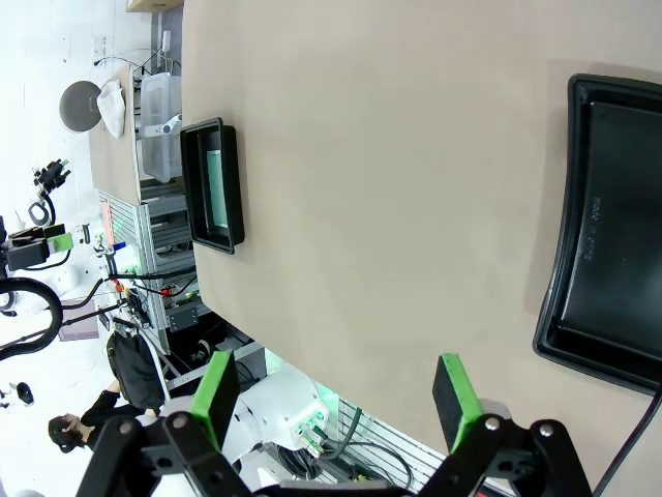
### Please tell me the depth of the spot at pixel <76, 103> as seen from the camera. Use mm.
1335 mm

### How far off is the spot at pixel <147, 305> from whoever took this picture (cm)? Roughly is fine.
160 cm

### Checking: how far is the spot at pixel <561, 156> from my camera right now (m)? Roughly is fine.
0.21 m

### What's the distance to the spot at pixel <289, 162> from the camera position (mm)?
417 mm

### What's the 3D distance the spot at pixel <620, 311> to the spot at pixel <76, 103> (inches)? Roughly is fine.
77 in

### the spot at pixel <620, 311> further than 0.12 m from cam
yes

